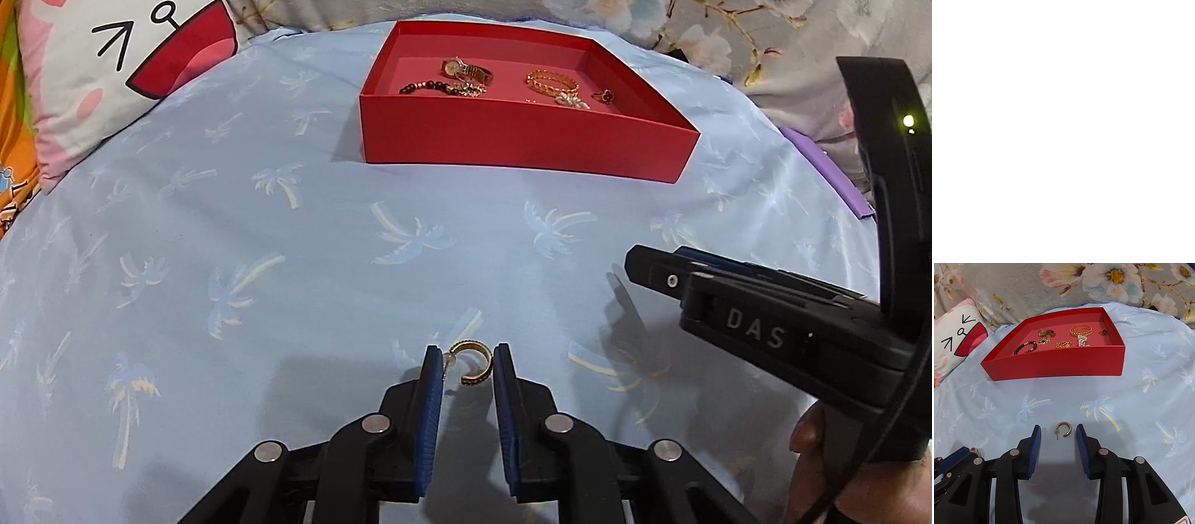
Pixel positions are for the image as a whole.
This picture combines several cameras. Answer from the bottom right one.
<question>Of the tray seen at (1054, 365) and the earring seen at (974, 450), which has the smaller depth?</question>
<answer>The earring</answer>
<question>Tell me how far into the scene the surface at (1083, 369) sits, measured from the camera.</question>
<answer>17.2 centimetres</answer>
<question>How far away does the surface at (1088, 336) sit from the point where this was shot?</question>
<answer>26.2 centimetres</answer>
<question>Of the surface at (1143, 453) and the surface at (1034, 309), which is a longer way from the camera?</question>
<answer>The surface at (1034, 309)</answer>
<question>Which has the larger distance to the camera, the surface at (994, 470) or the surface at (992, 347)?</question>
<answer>The surface at (992, 347)</answer>
